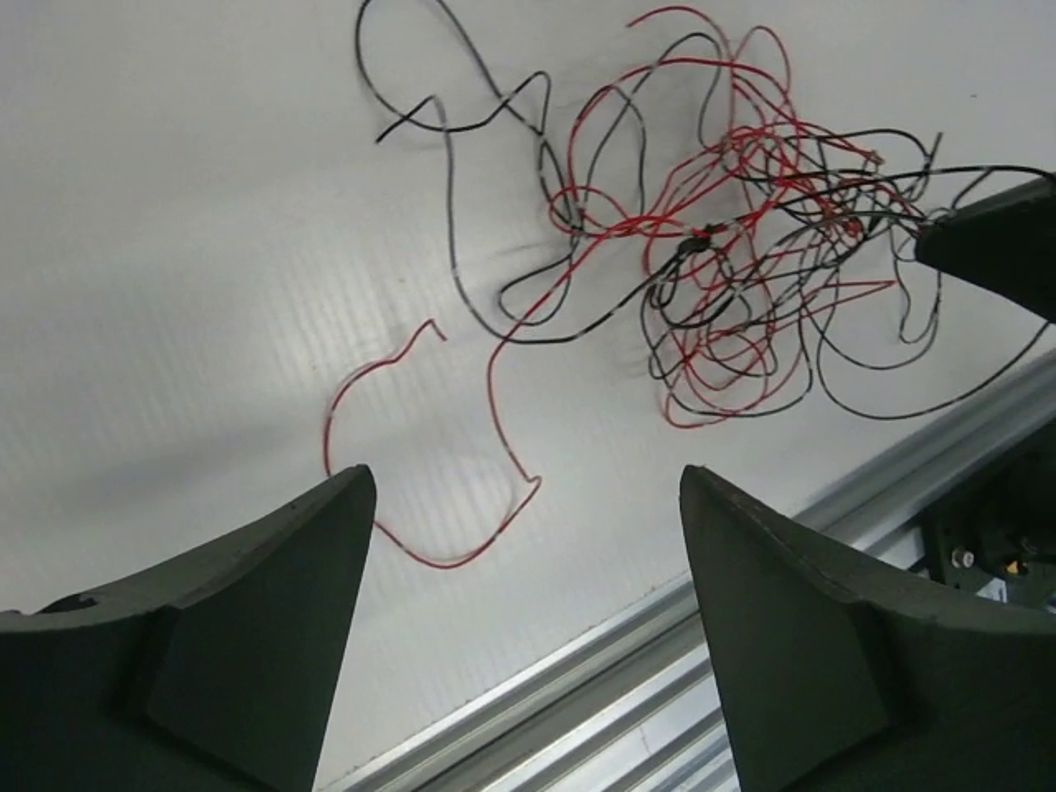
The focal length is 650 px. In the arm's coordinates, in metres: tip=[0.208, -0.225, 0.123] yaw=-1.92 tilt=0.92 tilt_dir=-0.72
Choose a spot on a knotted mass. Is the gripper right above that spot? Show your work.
Knotted mass: pixel (726, 264)
Where the gripper would land: (402, 435)
Gap right in the image ~ 0.163 m
Gap up in the image ~ 0.078 m
Image right, in the arm's axes = (cos(yaw), sin(yaw)) = (cos(-1.92), sin(-1.92)) = (-0.342, -0.940)
Image up, in the arm's axes = (-sin(yaw), cos(yaw)) = (0.940, -0.342)
Move = gap right * image right + gap up * image up = 0.163 * (-0.342, -0.940) + 0.078 * (0.940, -0.342) = (0.018, -0.180) m
Target = tip + move = (0.208, -0.225) + (0.018, -0.180) = (0.226, -0.405) m
Length of the move = sqrt(0.018**2 + (-0.180)**2) = 0.181 m
Lined up (within 0.02 m)? 0.181 >= 0.02, so no
